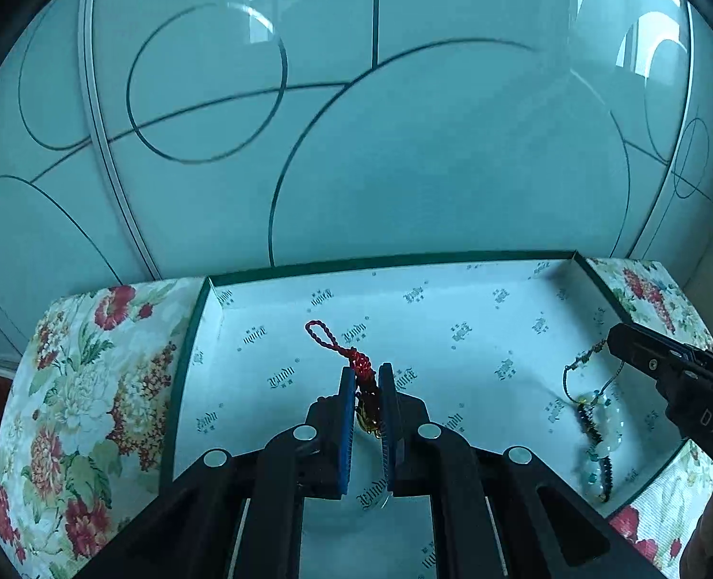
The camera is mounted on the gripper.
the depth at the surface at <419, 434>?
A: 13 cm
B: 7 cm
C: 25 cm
B
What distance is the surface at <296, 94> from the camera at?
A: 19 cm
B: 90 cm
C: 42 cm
A
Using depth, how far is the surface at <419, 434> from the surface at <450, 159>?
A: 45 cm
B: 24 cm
B
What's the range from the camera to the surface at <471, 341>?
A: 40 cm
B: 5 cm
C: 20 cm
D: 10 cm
C
